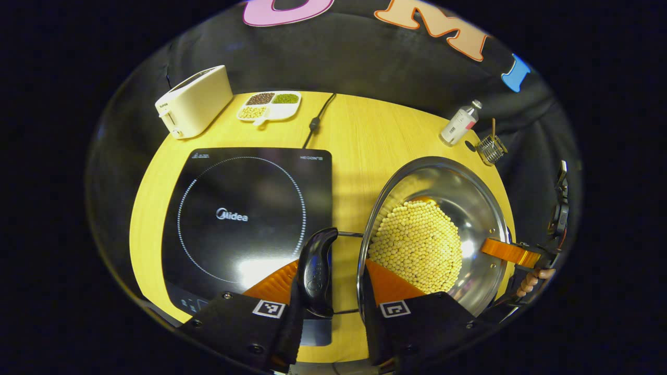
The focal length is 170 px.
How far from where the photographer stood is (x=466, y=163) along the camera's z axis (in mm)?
374

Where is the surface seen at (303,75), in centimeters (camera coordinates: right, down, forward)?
(-9.6, -39.5, 38.1)

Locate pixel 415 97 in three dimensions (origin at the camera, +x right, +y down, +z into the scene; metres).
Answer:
(0.268, -0.352, 0.423)

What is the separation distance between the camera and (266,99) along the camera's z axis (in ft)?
1.181

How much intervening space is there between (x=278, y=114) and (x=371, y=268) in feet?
1.263

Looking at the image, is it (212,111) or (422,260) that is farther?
(212,111)

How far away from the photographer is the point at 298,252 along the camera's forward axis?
0.178 m

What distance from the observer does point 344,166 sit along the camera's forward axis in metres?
0.302

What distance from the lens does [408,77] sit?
1.145 ft

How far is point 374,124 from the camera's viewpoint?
38.1 cm

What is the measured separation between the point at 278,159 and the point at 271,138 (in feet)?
0.376

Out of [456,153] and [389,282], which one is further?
[456,153]

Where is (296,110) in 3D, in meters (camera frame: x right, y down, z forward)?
(-0.092, -0.221, 0.352)

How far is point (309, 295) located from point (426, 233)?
0.602 feet

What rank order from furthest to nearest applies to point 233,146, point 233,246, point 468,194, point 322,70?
point 322,70 → point 233,146 → point 468,194 → point 233,246

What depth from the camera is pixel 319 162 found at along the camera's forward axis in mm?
244

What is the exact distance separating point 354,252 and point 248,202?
0.167 meters

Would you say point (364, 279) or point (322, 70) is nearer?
point (364, 279)

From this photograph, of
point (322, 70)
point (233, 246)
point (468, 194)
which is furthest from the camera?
point (322, 70)

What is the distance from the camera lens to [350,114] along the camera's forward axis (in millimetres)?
387

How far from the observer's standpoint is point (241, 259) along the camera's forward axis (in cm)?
16.1

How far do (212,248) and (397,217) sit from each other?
247 mm

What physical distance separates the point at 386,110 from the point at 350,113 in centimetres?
12.6
